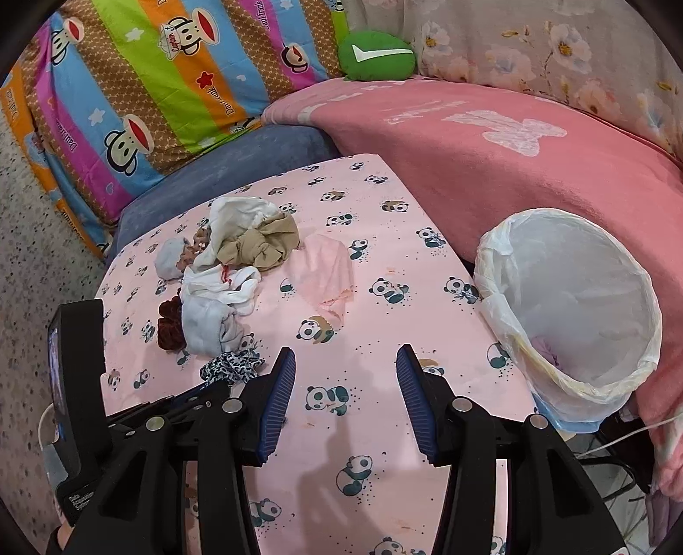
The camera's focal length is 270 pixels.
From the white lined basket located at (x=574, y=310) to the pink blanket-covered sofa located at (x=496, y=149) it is 279 mm.
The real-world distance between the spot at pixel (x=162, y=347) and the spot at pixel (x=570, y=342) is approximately 568 mm.
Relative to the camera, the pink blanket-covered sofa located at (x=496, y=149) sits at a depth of 340 mm.
